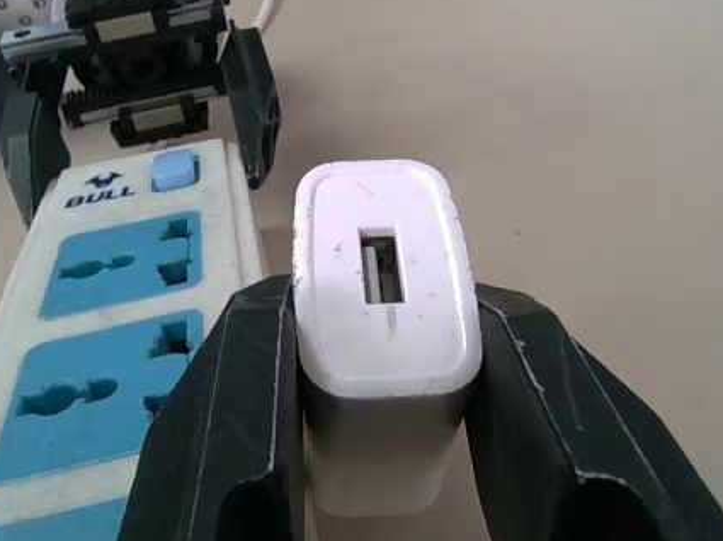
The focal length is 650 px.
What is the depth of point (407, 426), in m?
0.080
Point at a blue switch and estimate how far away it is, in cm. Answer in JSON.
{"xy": [177, 165], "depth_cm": 16.4}
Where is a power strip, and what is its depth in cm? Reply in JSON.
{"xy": [135, 257], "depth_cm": 13.8}
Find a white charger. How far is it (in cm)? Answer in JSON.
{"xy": [388, 330], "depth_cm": 8.0}
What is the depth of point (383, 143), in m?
0.230
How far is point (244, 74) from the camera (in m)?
0.200
